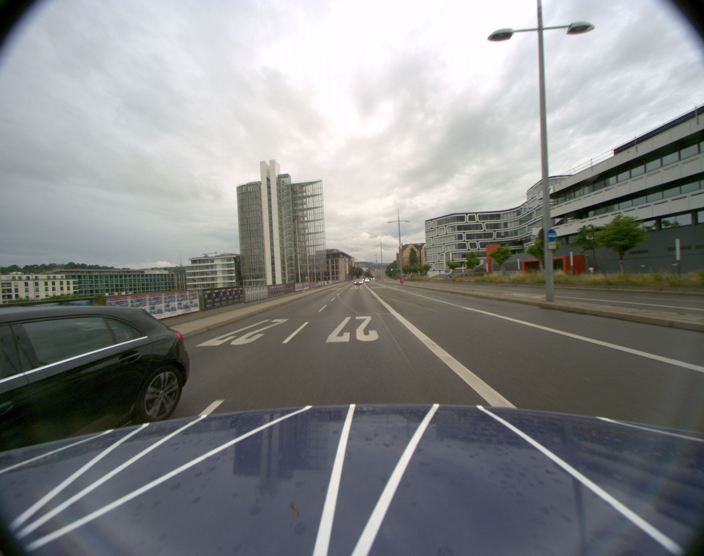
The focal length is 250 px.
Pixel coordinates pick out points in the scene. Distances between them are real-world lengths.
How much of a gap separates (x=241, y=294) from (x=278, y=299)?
263 inches

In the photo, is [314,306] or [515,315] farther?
[314,306]

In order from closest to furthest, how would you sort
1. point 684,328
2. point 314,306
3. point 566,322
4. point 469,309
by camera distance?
point 684,328 → point 566,322 → point 469,309 → point 314,306

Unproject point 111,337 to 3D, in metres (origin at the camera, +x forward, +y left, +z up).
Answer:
(2.51, 2.46, -0.58)

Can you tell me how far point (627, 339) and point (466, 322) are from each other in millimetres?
4152

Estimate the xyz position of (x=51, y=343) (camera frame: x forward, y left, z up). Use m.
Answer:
(2.04, 2.49, -0.52)

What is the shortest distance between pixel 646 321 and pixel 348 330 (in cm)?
923

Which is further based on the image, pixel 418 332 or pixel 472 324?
pixel 472 324

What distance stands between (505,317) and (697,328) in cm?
466

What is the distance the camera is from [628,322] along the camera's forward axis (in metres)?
7.59

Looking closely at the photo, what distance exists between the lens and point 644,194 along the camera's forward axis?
3448cm

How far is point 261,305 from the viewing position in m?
16.6

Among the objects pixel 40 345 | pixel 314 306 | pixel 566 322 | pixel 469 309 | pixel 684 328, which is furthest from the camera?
pixel 314 306

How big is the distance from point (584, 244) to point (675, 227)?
42.3 ft

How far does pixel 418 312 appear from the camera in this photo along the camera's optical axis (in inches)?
507

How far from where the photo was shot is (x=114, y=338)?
2.56 metres

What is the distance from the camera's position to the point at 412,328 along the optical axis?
882 centimetres

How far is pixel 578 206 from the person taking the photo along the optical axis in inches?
1688

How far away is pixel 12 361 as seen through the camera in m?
1.76

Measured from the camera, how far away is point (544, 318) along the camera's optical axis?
9.66 metres

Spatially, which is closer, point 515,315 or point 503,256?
point 515,315

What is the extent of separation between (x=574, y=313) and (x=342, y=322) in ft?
29.5

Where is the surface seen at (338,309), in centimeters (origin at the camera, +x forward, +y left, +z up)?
(1350, 84, -156)
